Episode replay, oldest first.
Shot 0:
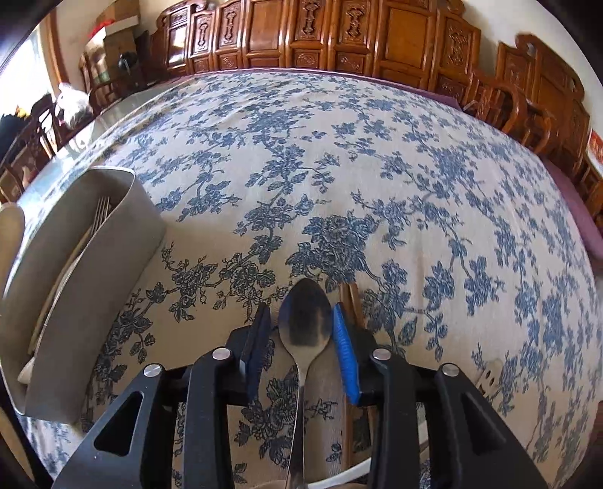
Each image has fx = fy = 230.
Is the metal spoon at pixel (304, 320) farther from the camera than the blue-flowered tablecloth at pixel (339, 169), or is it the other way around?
Ranking the metal spoon at pixel (304, 320) and the blue-flowered tablecloth at pixel (339, 169) by depth, the farther comes out as the blue-flowered tablecloth.
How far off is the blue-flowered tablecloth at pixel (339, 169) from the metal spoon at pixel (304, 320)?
As the crow flies, the metal spoon at pixel (304, 320) to the blue-flowered tablecloth at pixel (339, 169) is 0.144 m.
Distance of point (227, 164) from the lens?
Point (227, 164) has a depth from the camera of 0.213 m.
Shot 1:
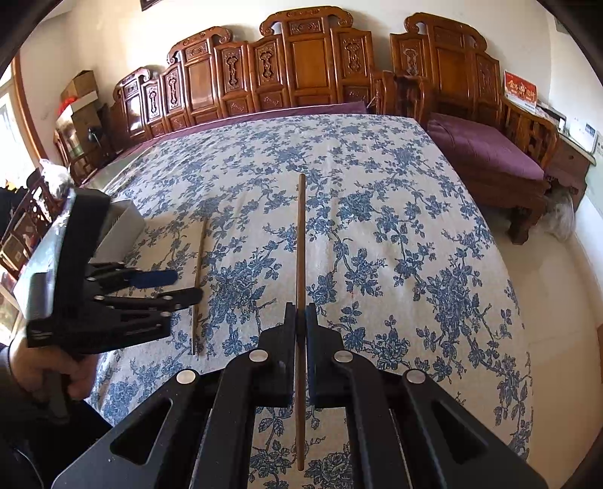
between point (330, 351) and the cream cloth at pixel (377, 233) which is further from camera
Of the two, point (330, 351) and the cream cloth at pixel (377, 233), the farther is the cream cloth at pixel (377, 233).
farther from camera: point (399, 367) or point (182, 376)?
Of point (399, 367) and point (182, 376), the more distant from the viewpoint is point (399, 367).
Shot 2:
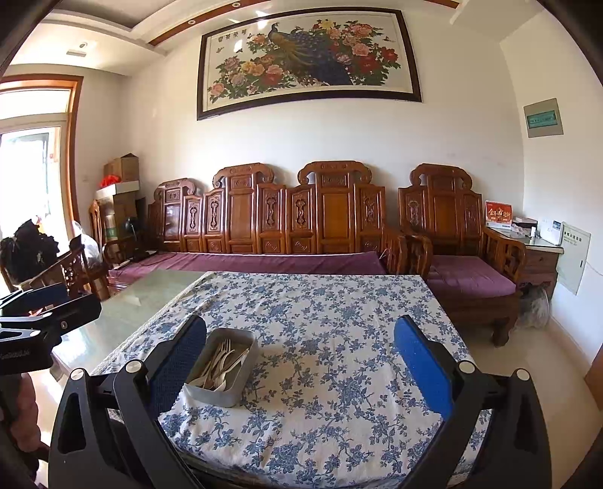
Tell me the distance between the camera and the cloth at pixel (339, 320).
The distance from the camera to the cloth at pixel (339, 320) is 0.679 m.
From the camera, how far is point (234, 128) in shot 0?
In camera coordinates, point (234, 128) in shot 0 has a depth of 0.256 m.
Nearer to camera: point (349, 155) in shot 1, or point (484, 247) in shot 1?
Between point (349, 155) in shot 1 and point (484, 247) in shot 1, the lens is nearest to point (484, 247) in shot 1.
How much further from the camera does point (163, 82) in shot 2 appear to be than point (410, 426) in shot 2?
Point (163, 82) in shot 2 sits deeper in the scene than point (410, 426) in shot 2, by 1.264 m.
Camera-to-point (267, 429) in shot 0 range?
The distance from the camera to point (267, 429) in shot 0 comes out to 0.095 m.
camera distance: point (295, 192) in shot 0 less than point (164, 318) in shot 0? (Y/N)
N
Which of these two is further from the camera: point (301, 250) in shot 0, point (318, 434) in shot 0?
Looking at point (301, 250) in shot 0 and point (318, 434) in shot 0, the one further back is point (301, 250) in shot 0.
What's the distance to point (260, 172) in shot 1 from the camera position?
Seen from the camera, point (260, 172) in shot 1 lies at a depth of 0.401 m.
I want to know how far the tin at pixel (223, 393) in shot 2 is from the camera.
Looking through the camera, the tin at pixel (223, 393) in shot 2 is about 0.365 m away.
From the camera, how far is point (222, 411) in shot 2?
Relative to the camera, point (222, 411) in shot 2 sits at a depth of 0.371 m.
